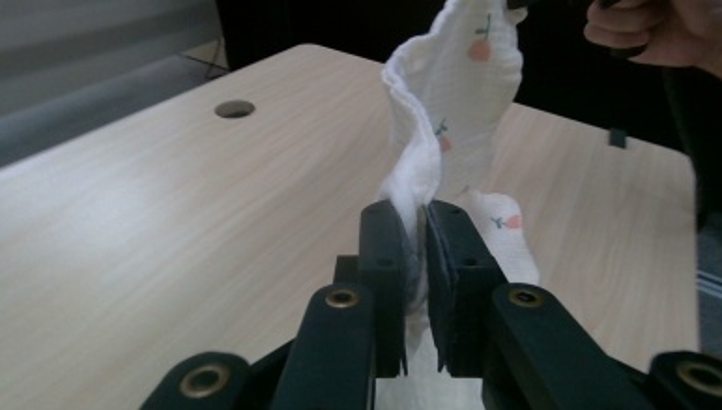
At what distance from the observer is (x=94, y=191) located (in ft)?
1.27

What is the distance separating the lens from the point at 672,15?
270 mm

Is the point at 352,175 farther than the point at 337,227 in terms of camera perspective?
Yes

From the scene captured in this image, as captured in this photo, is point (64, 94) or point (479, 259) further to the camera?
point (64, 94)

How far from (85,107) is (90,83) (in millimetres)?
101

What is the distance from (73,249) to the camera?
0.33 meters

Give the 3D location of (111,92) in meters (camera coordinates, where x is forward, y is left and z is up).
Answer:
(1.652, 1.000, 0.451)

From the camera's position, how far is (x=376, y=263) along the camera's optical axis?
0.255ft

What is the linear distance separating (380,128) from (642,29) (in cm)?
28.4

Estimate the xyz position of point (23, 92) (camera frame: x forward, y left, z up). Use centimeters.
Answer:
(131.6, 107.2, 35.7)

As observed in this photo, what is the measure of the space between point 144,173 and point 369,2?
2.476ft

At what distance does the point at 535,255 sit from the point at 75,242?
38.5 cm

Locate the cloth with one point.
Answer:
(447, 105)

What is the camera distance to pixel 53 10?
1302 mm

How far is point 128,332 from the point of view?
279 mm

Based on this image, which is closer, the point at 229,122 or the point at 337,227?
the point at 337,227

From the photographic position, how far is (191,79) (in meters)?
1.87

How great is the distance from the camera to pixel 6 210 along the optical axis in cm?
36.2
